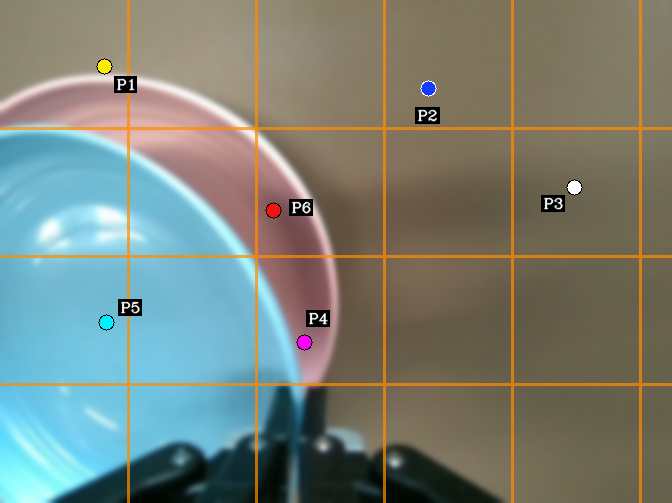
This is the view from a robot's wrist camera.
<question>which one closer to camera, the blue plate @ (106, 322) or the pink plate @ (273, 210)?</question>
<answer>blue plate</answer>
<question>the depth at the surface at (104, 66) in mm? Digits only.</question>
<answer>211</answer>
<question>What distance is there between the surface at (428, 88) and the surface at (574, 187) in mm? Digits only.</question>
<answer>87</answer>
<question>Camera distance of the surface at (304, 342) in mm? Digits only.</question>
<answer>216</answer>
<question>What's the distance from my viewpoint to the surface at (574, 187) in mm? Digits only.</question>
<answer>211</answer>
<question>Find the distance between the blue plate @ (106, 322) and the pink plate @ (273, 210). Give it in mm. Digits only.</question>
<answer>88</answer>
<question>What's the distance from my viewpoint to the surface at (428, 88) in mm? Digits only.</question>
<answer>204</answer>
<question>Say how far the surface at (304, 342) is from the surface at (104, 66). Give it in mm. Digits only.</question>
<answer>169</answer>
